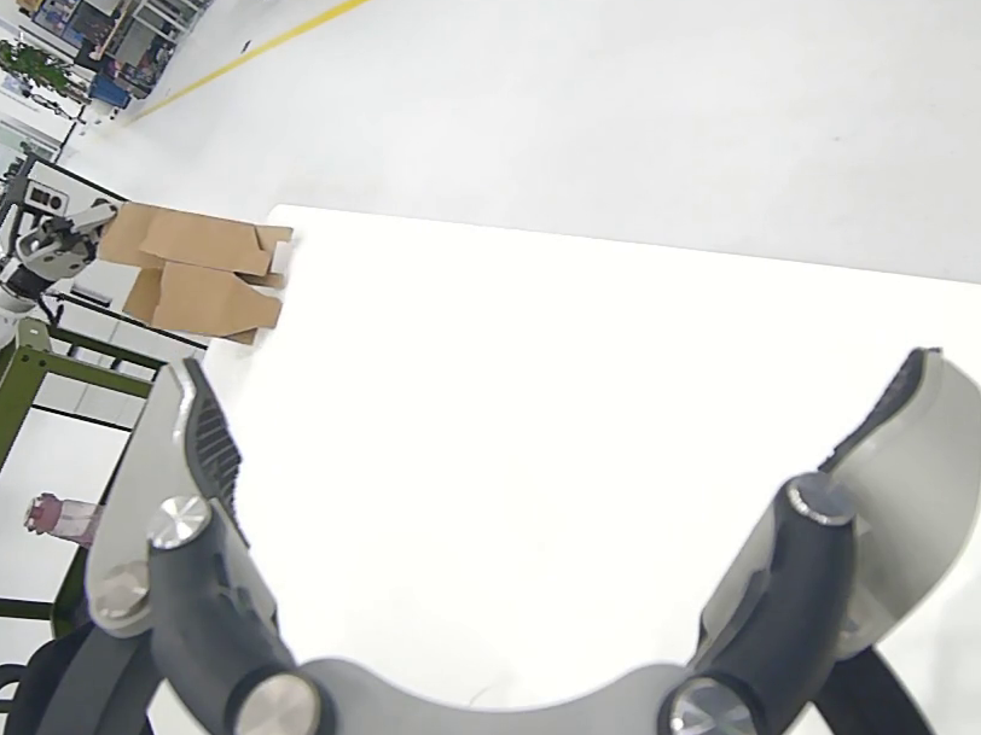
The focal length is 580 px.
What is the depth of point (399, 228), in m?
0.585
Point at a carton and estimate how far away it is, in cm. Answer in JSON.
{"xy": [207, 270], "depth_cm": 66.5}
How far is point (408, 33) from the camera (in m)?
2.328
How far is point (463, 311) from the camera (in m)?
0.474
